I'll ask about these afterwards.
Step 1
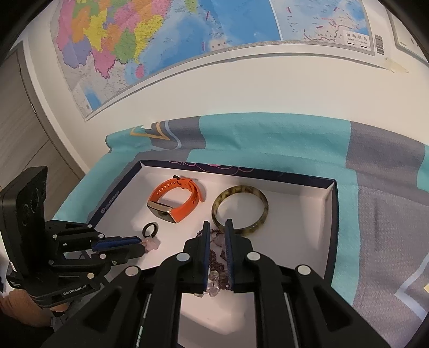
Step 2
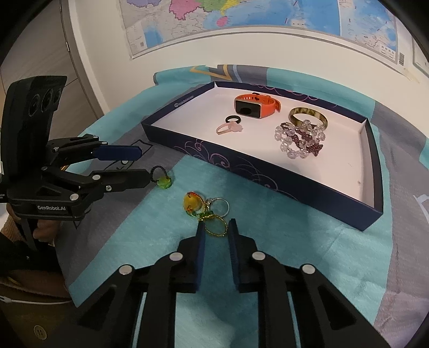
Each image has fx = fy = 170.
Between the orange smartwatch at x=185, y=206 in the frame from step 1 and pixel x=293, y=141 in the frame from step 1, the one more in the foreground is the orange smartwatch at x=185, y=206 in the frame from step 1.
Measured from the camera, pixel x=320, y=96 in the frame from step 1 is 17.2 cm away.
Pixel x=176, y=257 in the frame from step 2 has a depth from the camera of 7.5 cm.
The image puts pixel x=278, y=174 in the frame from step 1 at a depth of 16.3 cm.
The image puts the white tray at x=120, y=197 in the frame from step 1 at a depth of 24.7 cm.
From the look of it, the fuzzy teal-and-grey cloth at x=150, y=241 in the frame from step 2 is 13.2 cm from the camera.
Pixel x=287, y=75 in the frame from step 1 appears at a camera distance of 17.5 cm.
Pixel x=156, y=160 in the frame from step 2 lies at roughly 20.0 cm from the camera.
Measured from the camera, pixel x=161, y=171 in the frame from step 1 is 26.3 cm away.
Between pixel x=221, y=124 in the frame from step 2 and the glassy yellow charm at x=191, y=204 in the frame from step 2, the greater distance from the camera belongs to pixel x=221, y=124 in the frame from step 2.
